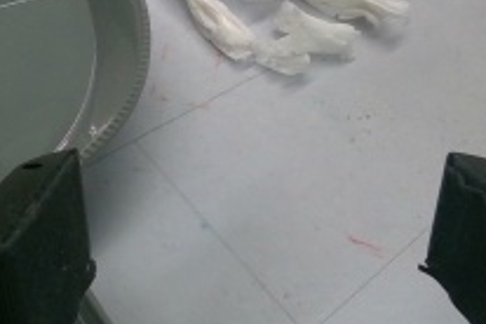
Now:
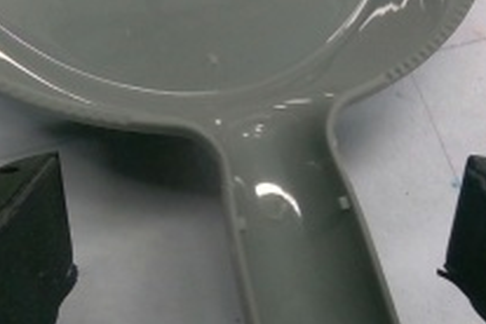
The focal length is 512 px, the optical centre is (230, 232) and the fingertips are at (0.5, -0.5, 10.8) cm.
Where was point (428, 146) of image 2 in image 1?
[173, 202]
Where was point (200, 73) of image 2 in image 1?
out of view
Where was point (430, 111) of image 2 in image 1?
[167, 174]
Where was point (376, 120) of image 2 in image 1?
[122, 196]
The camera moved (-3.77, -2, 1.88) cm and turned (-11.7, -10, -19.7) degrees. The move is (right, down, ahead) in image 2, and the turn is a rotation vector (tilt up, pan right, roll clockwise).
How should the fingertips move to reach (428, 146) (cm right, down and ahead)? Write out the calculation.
In image 1: (173, 202)
Lens distortion: small
With the camera's turn undone = (173, 202) rotated by (11.7, 10, 19.7) degrees = (293, 94)
Shift in x = 293 - 428 = -135 px
Pixels from centre = 293 - 230 = 63 px
Depth = (focal length * move right - pixels from centre * move ahead) / shift = (512 * (-3.77) - 63 * 1.88) / (-135) = (-1930.24 - 118.44) / (-135) = -2048.68 / (-135) = 15.2 cm
Right of the camera = (x - centre x) * depth / focal length = (428 - 230) * 15.2 / 512 = 5.9 cm
Down from the camera = (y - centre y) * depth / focal length = (146 - 232) * 15.2 / 512 = -2.6 cm
Offset = (right, down, depth) - fingertips = (5.9, -2.6, 15.2) - (0.5, -0.5, 10.8) = (5.4, -2.1, 4.4) cm
Between the fingers? no
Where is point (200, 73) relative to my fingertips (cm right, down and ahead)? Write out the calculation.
In image 1: out of view, so can't triangulate
Depth ≈ 12.6 cm
Right of the camera = (x - centre x) * depth / focal length = (200 - 230) * 12.6 / 512 = -0.7 cm
Down from the camera = (y - centre y) * depth / focal length = (73 - 232) * 12.6 / 512 = -3.9 cm
Offset = (right, down, depth) - fingertips = (-0.7, -3.9, 12.6) - (0.5, -0.5, 10.8) = (-1.2, -3.4, 1.8) cm
Between the fingers? no
